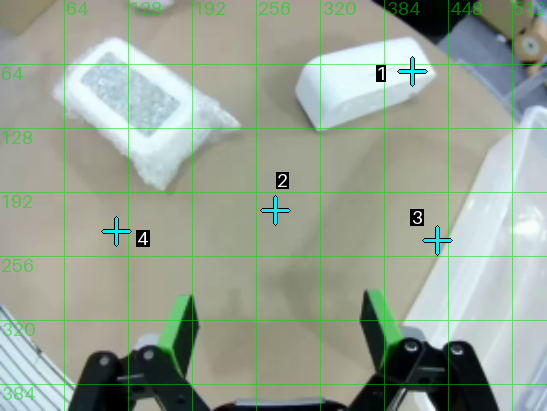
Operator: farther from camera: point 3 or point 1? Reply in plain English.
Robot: Of point 3 and point 1, the camera is farther from point 3.
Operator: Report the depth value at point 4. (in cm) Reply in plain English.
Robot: Point 4 lies at roughly 27.1 centimeters from the camera.
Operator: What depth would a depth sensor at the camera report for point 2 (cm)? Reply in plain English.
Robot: The distance between the lens and point 2 is 28.9 centimeters.
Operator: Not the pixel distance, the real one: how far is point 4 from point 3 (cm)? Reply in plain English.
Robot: The segment joining point 4 and point 3 has a length of 32.7 centimeters.
